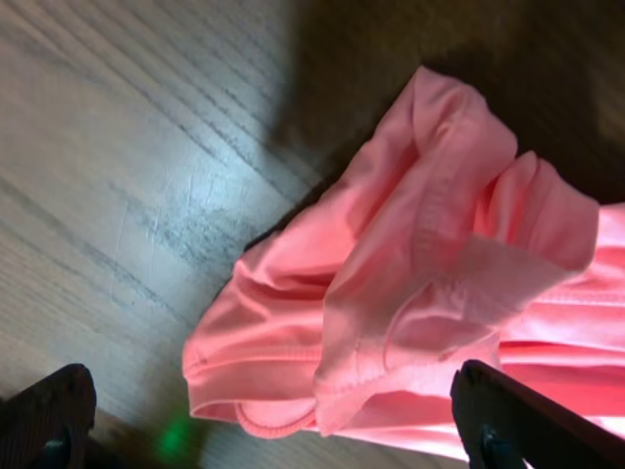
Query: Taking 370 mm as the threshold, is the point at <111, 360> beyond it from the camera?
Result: No.
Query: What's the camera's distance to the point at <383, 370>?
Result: The camera is 131 mm from the point at <383, 370>.
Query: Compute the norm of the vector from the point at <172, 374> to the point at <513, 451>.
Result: About 172 mm apart.
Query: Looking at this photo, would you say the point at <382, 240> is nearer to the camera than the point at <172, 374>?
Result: Yes.
